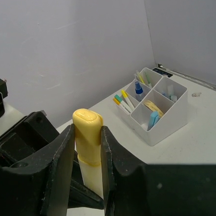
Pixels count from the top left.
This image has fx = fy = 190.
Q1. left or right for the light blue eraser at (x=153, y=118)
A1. right

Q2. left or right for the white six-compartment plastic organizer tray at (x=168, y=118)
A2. right

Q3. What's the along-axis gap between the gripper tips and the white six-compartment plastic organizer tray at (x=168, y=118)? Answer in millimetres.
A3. ~231 mm

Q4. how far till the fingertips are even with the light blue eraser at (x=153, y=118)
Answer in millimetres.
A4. ~217 mm

